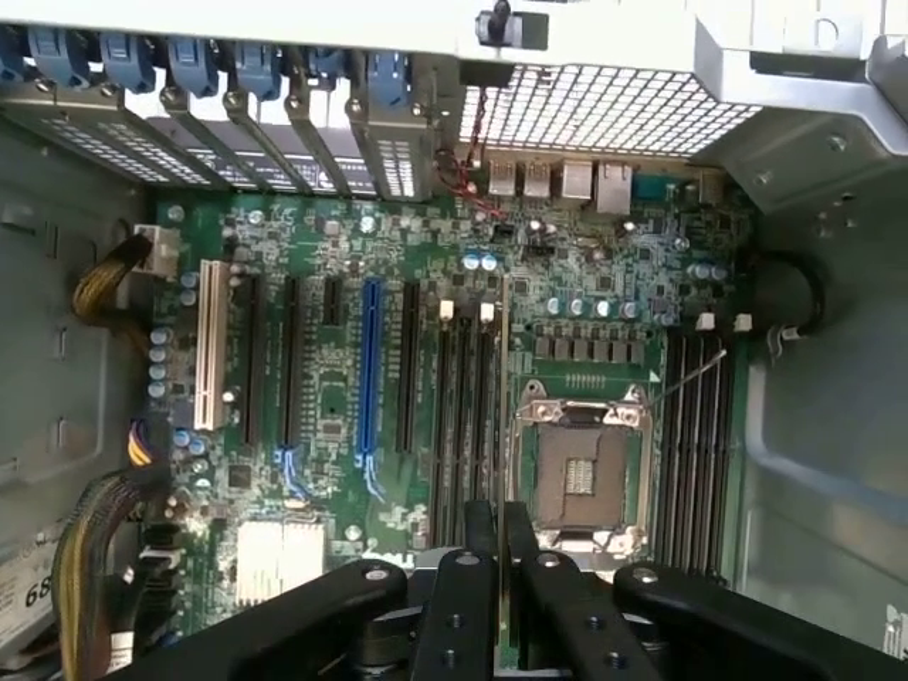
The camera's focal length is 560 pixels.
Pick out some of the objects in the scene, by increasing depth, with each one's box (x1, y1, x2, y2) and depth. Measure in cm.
black yellow cable bundle: [52, 465, 169, 681], 21.0 cm
black yellow cable bundle: [72, 234, 152, 355], 22.4 cm
black yellow cable bundle: [128, 420, 155, 467], 25.5 cm
white PCI slot: [194, 260, 230, 430], 27.9 cm
black RAM slot: [241, 275, 265, 447], 28.5 cm
blue PCIe slot: [355, 278, 383, 480], 28.8 cm
black RAM slot: [322, 277, 343, 326], 29.0 cm
black PCIe slot: [278, 277, 304, 447], 29.1 cm
black RAM slot: [396, 282, 420, 454], 29.4 cm
green motherboard: [149, 176, 751, 634], 29.7 cm
black RAM slot: [470, 328, 495, 499], 29.7 cm
black PCIe slot: [445, 316, 472, 545], 29.8 cm
black PCIe slot: [428, 326, 453, 546], 29.8 cm

